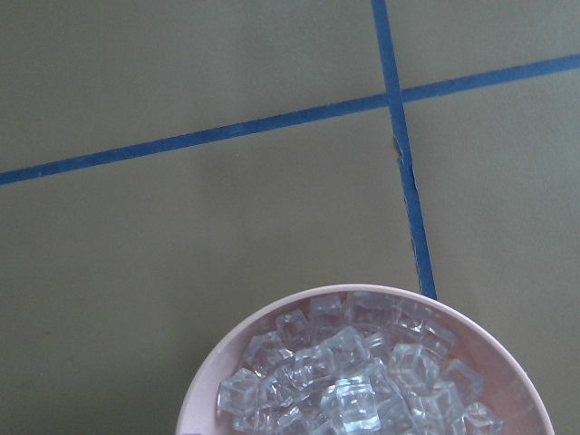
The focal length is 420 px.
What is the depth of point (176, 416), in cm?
33.5
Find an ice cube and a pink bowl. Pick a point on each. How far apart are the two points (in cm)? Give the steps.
Ice cube: pixel (413, 371), depth ~ 24.6 cm
Pink bowl: pixel (510, 394), depth ~ 23.4 cm
Gap across the image ~ 5.2 cm
Depth gap = 24.6 - 23.4 = 1.2 cm
Straight-line distance = sqrt(gap across the image**2 + depth gap**2) = sqrt(5.2**2 + 1.2**2) = 5.3 cm
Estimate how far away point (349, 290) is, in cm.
21.9
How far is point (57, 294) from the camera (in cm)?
34.6
